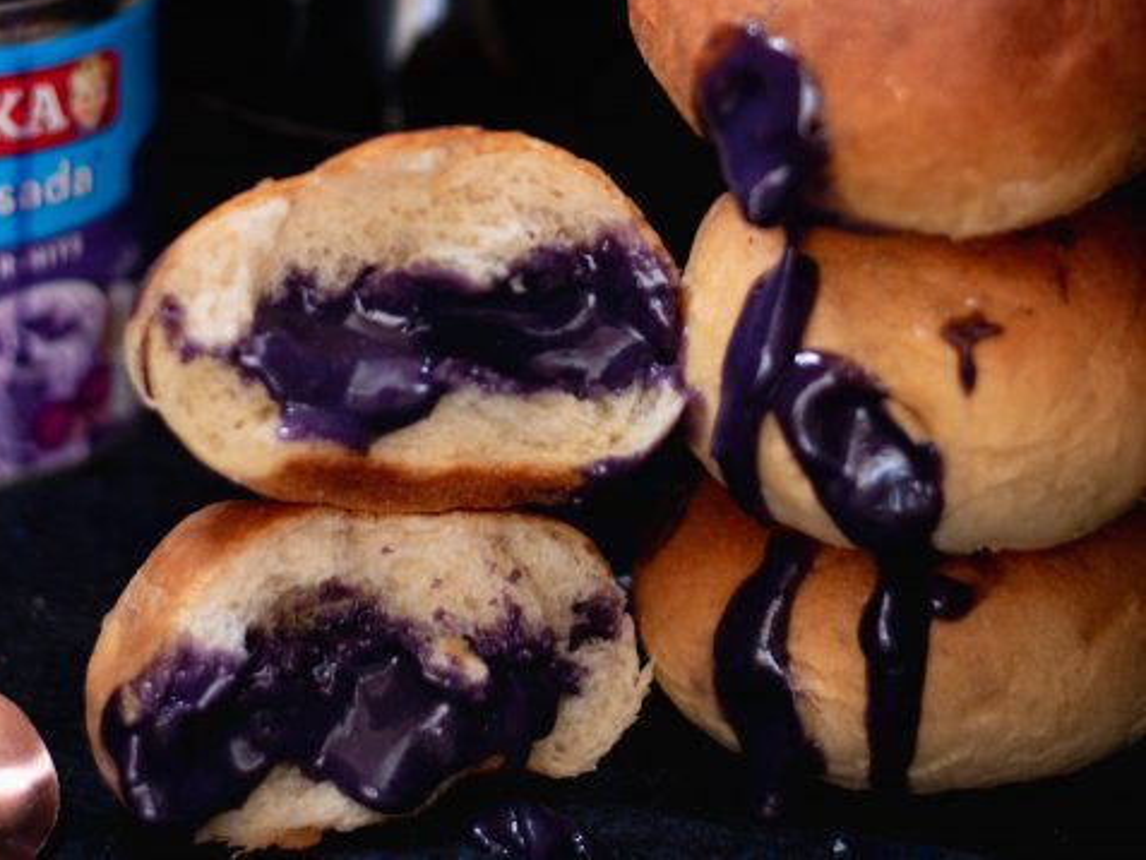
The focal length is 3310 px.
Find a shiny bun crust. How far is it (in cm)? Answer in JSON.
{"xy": [400, 234], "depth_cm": 57.3}
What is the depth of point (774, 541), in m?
0.58
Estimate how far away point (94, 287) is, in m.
0.64
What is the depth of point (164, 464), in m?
0.67
